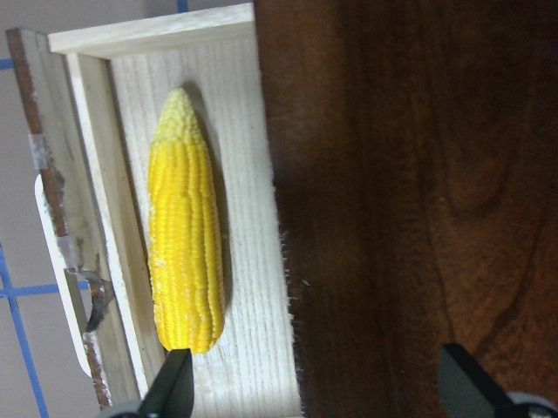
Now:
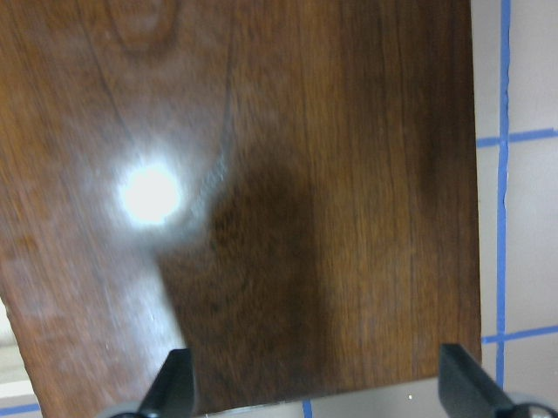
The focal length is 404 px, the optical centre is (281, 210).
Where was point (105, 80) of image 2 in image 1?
[430, 237]
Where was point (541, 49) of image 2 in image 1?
out of view
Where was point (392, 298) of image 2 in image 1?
out of view
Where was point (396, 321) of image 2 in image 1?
out of view
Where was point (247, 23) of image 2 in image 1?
out of view
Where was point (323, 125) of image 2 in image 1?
out of view
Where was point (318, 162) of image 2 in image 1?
out of view
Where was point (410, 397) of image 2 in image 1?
out of view
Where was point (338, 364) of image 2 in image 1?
out of view
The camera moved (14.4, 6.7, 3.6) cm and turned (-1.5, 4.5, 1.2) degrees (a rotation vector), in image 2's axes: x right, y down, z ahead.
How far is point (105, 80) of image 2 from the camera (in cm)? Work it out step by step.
Same point in image 1: (430, 237)
Lens distortion: small
Corrected for the turn = (430, 237) rotated by (1.5, -4.5, -1.2) degrees = (395, 223)
Parallax in x = 395 − 105 = 290 px
Pixels from centre = 395 − 281 = 114 px
Depth = (focal length × move right − pixels from centre × move ahead) ÷ parallax = (404 × 14.4 − 114 × 3.6) ÷ 290 = (5817.6 − 410.4) ÷ 290 = 5407.2 ÷ 290 = 18.6 cm
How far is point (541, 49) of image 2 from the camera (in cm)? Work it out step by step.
Same point in image 1: out of view, so can't triangulate
Depth ≈ 41.1 cm
